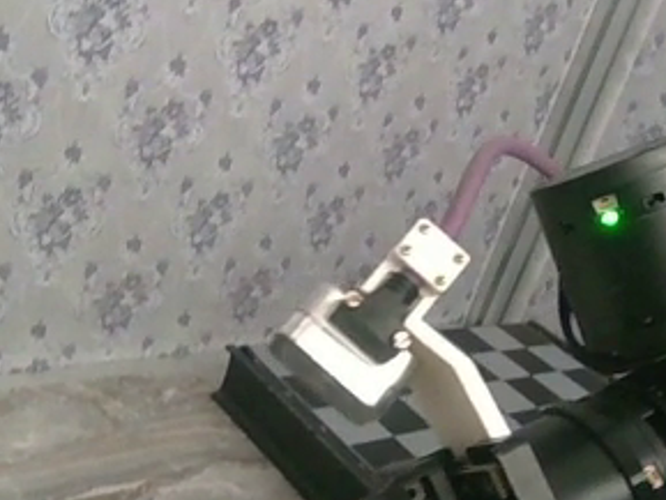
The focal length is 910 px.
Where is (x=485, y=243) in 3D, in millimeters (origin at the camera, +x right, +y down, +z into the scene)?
(156, -6, 918)

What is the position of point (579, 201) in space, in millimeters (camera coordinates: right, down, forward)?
(77, -15, 280)

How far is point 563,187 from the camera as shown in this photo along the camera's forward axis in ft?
0.93

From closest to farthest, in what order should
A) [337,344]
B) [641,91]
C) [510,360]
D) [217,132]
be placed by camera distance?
[337,344], [217,132], [510,360], [641,91]

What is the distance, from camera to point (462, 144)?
0.82m

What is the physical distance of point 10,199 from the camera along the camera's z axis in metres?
0.57

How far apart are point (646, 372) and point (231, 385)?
388 millimetres

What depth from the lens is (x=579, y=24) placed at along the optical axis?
84.1cm

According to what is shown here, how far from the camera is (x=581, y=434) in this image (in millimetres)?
272

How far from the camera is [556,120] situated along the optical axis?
0.88 meters

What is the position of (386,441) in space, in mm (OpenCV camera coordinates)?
(35, 124, 581)

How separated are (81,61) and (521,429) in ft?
1.28

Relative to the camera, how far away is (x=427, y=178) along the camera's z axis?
815 mm

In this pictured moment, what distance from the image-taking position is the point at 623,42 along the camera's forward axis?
0.84 m

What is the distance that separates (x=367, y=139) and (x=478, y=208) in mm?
186

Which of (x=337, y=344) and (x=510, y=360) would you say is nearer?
(x=337, y=344)

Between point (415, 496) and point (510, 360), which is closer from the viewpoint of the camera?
point (415, 496)

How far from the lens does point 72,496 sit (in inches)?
20.04

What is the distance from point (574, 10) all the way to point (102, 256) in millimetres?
480

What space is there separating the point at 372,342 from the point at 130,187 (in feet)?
1.29

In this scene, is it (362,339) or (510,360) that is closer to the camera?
(362,339)

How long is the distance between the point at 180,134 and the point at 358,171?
0.18 metres

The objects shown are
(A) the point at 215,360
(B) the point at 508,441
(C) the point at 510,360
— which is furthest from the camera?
(C) the point at 510,360
